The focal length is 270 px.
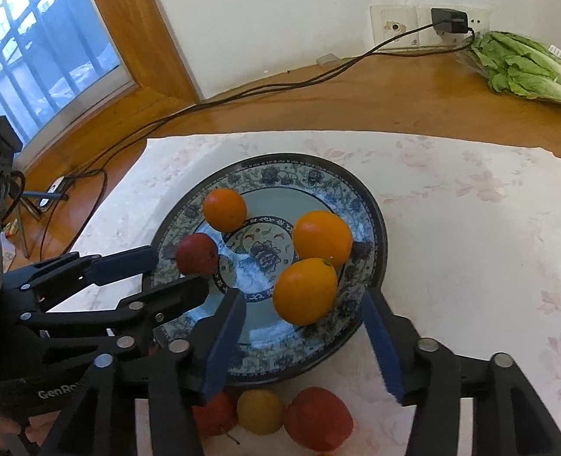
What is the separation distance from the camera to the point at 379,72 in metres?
0.337

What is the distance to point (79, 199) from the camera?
0.389 metres

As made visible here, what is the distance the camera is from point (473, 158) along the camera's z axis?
0.606 ft

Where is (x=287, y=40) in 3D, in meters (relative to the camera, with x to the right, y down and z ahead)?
(0.005, -0.320, 0.379)

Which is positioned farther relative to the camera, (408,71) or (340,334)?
(408,71)

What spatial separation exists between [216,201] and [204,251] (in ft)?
0.126

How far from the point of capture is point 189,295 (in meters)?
0.142

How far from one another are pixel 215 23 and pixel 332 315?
45.4 centimetres

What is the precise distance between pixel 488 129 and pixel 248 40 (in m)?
0.387

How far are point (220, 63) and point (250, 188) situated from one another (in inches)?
12.53

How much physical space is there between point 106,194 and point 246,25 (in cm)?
35.0

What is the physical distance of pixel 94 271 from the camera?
5.72 inches

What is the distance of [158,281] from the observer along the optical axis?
0.187 m

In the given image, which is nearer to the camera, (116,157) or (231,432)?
(231,432)

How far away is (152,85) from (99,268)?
1.280ft

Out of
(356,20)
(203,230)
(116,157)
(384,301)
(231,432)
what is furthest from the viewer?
(116,157)

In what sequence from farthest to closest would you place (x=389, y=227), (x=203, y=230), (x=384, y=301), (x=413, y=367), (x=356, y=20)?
(x=356, y=20) → (x=203, y=230) → (x=389, y=227) → (x=384, y=301) → (x=413, y=367)

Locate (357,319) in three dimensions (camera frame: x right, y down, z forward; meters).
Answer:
(0.038, 0.046, 0.126)

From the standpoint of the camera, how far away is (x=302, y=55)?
40.1cm

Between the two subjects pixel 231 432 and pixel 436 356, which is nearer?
pixel 436 356

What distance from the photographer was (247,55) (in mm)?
394

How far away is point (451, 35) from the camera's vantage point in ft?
1.092

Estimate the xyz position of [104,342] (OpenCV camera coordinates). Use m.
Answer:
(-0.067, 0.043, 0.078)
